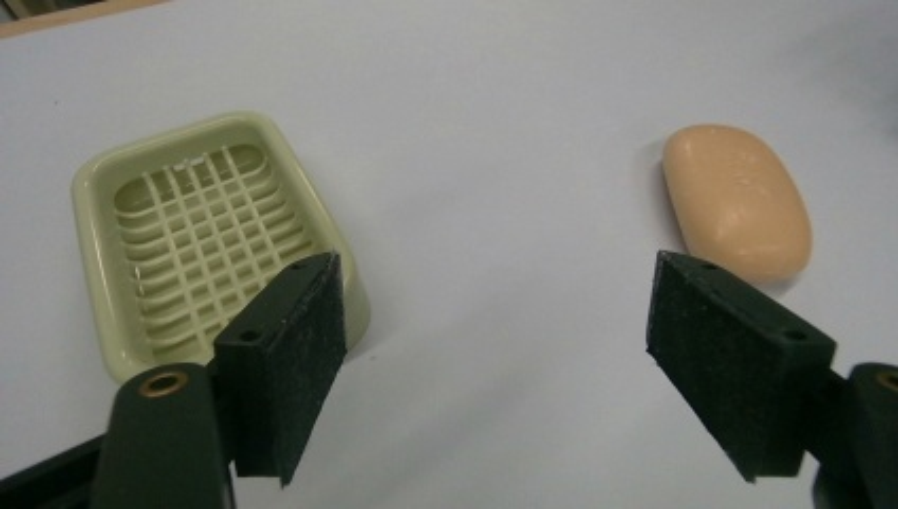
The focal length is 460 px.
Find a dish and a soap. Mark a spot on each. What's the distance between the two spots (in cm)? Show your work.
Dish: pixel (212, 244), depth: about 19.2 cm
Soap: pixel (735, 200), depth: about 20.1 cm
Gap in the image plane: about 22.6 cm
Depth gap = 20.1 - 19.2 = 0.9 cm
Distance = sqrt(gap in the image plane^2 + depth gap^2) = sqrt(22.6^2 + 0.9^2) = 22.6 cm
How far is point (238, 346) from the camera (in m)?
0.065
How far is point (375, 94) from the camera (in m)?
0.277
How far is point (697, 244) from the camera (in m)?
0.200
